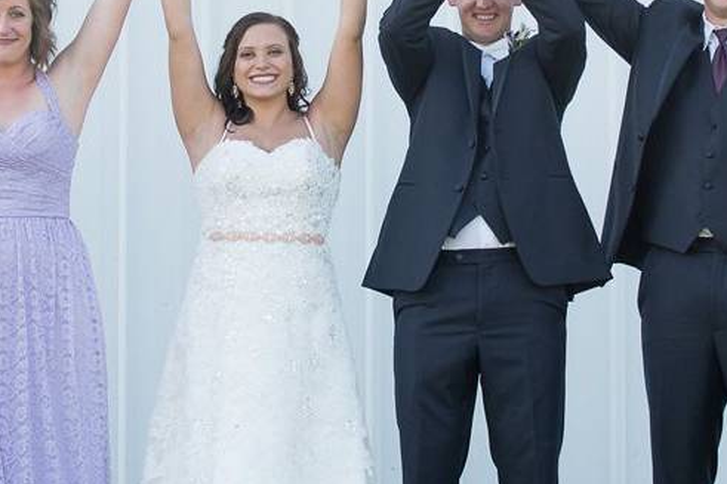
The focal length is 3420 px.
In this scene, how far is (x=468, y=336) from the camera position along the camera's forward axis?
8.53 m

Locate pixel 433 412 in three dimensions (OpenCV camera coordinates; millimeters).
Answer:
(175, 427, 8577)

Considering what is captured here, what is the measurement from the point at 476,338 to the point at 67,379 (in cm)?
111

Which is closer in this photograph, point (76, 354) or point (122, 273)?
point (76, 354)

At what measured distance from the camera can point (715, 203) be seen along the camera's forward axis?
8336 mm

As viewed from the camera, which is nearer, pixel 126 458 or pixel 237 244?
pixel 237 244

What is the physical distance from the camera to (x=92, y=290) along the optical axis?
29.6ft

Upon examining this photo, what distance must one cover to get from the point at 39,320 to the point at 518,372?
50.8 inches

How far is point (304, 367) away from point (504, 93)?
2.90 feet

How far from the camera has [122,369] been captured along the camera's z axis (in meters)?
10.7

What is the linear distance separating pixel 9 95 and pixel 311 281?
0.94 meters

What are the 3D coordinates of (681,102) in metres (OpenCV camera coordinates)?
(0.80, -0.35, 8.59)

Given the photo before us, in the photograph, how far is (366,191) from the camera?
35.2 feet

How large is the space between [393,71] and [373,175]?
1.81 metres

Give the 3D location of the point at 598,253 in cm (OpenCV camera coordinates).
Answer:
(60, 3, 864)

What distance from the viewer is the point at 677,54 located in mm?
8569

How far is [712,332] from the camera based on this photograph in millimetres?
8361

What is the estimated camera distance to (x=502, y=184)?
859cm

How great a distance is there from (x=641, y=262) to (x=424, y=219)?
1.93 feet

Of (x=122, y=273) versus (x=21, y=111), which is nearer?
(x=21, y=111)

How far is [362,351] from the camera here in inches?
420
